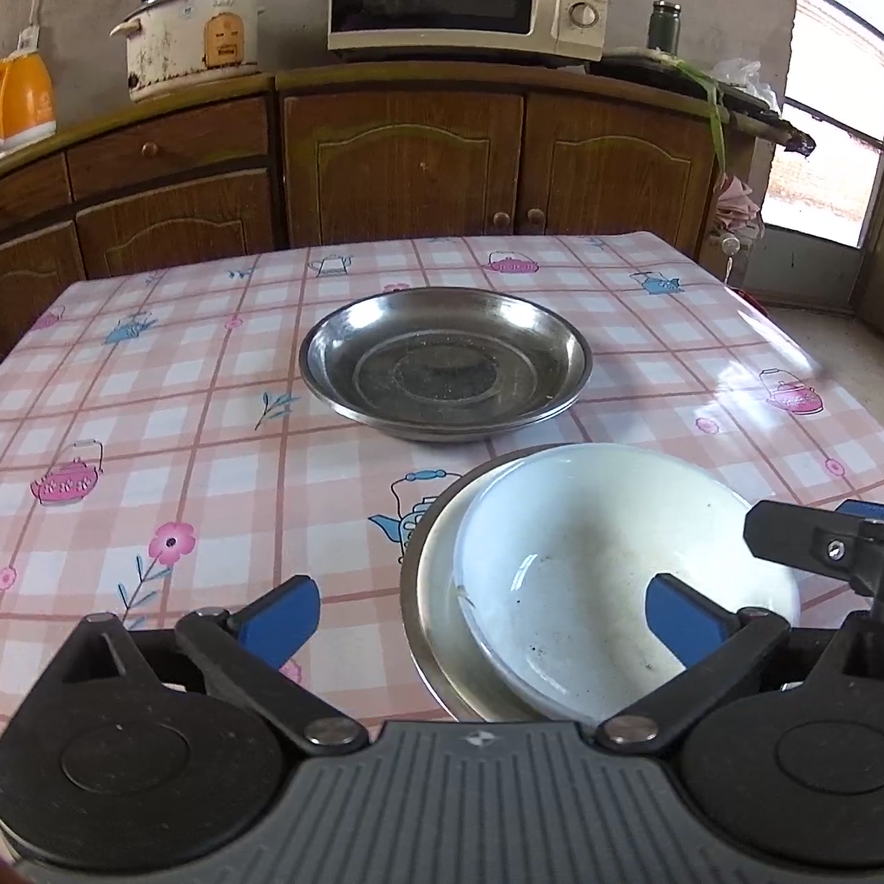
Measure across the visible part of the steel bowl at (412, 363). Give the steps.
Actual size ≈ 20.3 cm
Edges: (300, 364), (591, 364)
Size in pixels = 591 - 300 = 291 px
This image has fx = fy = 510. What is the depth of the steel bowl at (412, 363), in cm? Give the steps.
Distance from the camera = focal length × actual size / size in pixels = 510 × 20.3 / 291 = 35.6 cm
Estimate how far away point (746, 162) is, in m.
1.11
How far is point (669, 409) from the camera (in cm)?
36.9
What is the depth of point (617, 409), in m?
0.36
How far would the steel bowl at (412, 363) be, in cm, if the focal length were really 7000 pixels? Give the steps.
Distance from the camera = focal length × actual size / size in pixels = 7000 × 20.3 / 291 = 488.3 cm
